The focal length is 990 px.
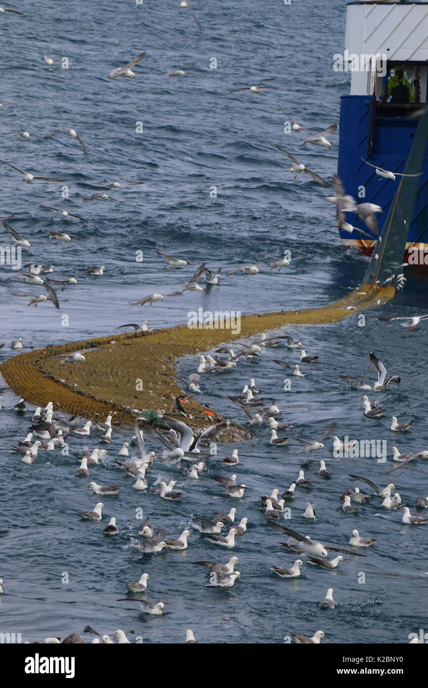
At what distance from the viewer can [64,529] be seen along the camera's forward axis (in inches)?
669

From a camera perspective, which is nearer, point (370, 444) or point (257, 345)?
point (370, 444)

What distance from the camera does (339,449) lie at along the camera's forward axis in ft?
70.8

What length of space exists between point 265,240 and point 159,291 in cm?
1119

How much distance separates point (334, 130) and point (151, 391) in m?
10.5

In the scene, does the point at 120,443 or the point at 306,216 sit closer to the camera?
the point at 120,443

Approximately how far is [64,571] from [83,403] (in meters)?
7.30

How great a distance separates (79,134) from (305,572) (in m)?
51.9

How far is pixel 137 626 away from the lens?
46.2ft

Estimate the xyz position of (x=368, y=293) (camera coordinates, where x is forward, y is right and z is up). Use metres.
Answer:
(36.12, 5.64, 1.83)

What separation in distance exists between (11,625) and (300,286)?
86.1ft

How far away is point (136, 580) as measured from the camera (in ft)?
50.7

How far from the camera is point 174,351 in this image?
26.8 meters

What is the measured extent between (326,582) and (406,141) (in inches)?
1046

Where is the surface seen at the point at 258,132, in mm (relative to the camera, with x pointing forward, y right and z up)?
(70500, 3142, 14971)

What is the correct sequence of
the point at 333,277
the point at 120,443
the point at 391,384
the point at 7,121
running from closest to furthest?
the point at 120,443 < the point at 391,384 < the point at 333,277 < the point at 7,121

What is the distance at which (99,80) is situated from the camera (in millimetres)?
76250

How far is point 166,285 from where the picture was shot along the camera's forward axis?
37.5 meters

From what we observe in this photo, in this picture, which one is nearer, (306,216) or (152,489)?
(152,489)

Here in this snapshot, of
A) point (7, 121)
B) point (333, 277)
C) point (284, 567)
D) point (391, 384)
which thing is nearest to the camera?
point (284, 567)

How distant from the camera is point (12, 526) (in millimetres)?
17062

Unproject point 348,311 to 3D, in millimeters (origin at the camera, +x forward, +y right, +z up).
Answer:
(33125, 4494, 1097)

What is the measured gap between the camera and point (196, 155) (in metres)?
63.9
